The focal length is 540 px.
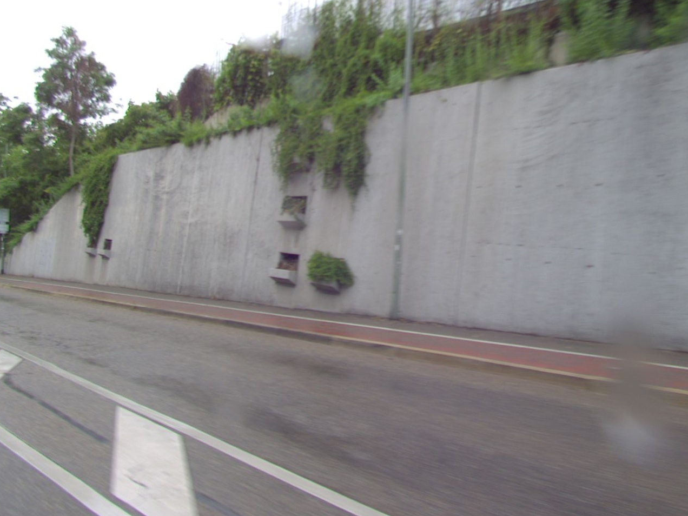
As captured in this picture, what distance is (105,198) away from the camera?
2313cm

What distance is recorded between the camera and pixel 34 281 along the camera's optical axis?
29588 mm

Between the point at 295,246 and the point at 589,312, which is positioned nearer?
the point at 589,312

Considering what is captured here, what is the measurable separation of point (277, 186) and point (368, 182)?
10.1 ft

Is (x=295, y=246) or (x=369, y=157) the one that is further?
(x=295, y=246)

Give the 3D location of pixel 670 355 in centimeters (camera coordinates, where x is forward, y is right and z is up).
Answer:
(732, 448, -130)

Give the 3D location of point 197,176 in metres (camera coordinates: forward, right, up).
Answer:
(17.71, -4.79, 2.61)

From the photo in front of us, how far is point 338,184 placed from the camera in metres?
12.5

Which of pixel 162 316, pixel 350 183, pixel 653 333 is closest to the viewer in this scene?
pixel 653 333

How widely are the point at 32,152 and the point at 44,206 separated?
26.7ft

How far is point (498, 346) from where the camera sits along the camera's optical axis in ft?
30.0

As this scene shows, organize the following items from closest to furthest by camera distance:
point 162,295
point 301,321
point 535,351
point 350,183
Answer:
1. point 535,351
2. point 350,183
3. point 301,321
4. point 162,295

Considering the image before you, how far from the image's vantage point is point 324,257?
1264 cm

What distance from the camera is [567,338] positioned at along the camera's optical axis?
835 centimetres

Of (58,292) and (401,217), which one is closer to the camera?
(401,217)

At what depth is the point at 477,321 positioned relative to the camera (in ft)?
31.1

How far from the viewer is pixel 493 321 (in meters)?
9.30

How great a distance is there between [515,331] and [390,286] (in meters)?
2.88

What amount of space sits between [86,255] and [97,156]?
10695 millimetres

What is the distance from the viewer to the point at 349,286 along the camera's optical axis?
11.9m

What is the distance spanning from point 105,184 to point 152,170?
4.11 m

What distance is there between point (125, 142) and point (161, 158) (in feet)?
49.9

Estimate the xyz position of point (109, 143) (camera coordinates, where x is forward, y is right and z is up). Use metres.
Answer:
(30.15, -13.02, 6.23)
